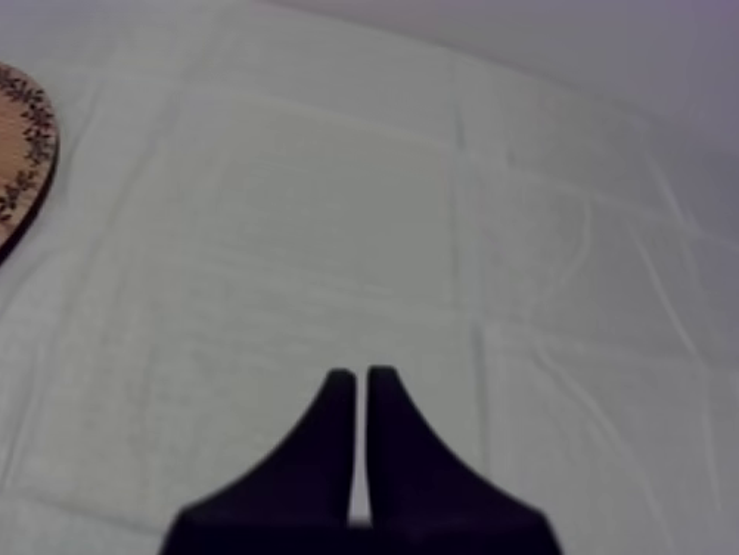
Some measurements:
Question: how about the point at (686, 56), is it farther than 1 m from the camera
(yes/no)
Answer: No

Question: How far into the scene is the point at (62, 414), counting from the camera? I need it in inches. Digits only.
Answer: 9.8

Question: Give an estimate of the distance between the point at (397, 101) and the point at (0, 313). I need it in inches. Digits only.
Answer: 14.5

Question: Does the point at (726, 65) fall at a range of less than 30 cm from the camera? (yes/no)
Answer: No

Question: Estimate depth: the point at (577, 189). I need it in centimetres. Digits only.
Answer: 47.7

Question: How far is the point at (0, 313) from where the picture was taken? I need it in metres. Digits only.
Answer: 0.275

